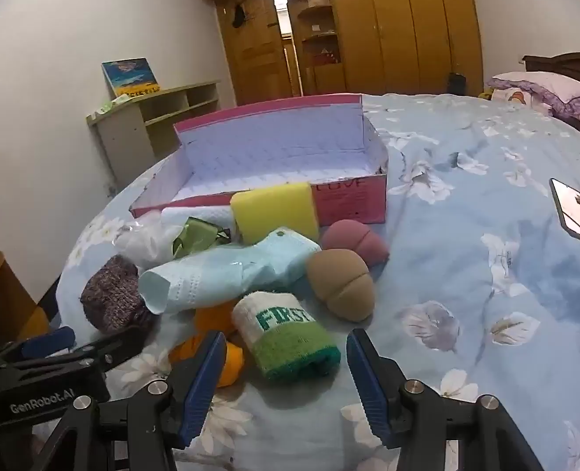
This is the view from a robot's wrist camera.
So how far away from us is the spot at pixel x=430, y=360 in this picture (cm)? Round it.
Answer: 14
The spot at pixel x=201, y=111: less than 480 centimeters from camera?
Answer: yes
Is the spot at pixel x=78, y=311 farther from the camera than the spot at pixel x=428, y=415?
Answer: yes
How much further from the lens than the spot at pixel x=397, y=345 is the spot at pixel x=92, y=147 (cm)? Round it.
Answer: 108
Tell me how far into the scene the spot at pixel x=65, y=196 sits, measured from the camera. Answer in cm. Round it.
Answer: 107
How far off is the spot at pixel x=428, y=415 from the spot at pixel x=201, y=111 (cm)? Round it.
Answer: 228
